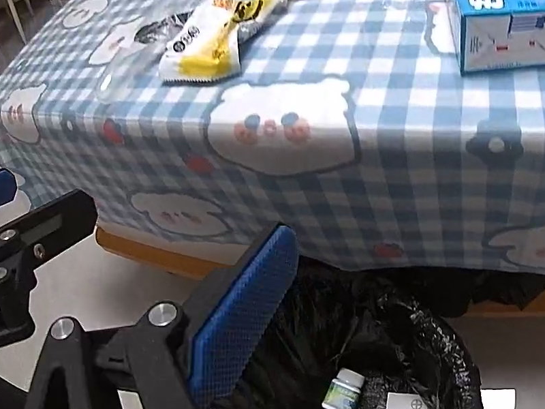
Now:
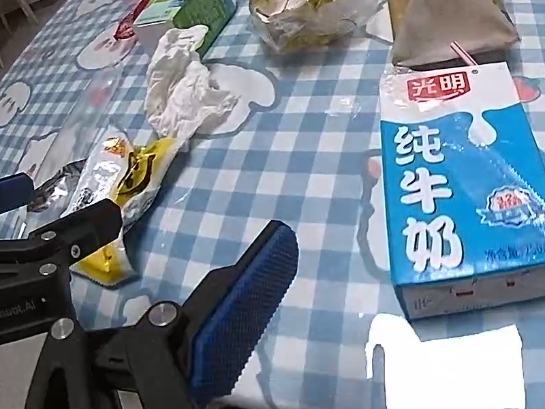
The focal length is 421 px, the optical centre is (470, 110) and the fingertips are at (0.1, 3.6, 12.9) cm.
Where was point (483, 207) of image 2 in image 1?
out of view
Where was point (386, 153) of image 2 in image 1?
out of view
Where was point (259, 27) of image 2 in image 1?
out of view
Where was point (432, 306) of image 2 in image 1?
[481, 54]
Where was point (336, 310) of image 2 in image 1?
[408, 72]
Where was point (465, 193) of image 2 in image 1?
out of view
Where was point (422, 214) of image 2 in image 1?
out of view
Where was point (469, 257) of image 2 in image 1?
[507, 4]
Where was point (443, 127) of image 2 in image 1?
out of view
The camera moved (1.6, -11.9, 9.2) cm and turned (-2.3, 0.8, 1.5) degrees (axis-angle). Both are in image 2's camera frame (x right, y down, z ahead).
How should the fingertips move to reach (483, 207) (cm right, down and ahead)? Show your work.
Match in image 1: out of view, so can't triangulate
Depth by eye ≈ 15.1 cm
Right of the camera = (x - centre x) × depth / focal length = (483 - 470) × 15.1 / 421 = 0.5 cm
Down from the camera = (y - centre y) × depth / focal length = (207 - 110) × 15.1 / 421 = 3.5 cm
Offset = (right, down, depth) - fingertips = (0.5, 3.5, 15.1) - (0.1, 3.6, 12.9) = (0.4, -0.1, 2.2) cm
Between the fingers? no
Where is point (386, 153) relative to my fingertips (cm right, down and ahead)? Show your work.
Match in image 1: out of view, so can't triangulate
Depth by eye ≈ 16.9 cm
Right of the camera = (x - centre x) × depth / focal length = (386 - 470) × 16.9 / 421 = -3.4 cm
Down from the camera = (y - centre y) × depth / focal length = (153 - 110) × 16.9 / 421 = 1.7 cm
Offset = (right, down, depth) - fingertips = (-3.4, 1.7, 16.9) - (0.1, 3.6, 12.9) = (-3.5, -1.9, 4.0) cm
Between the fingers? no
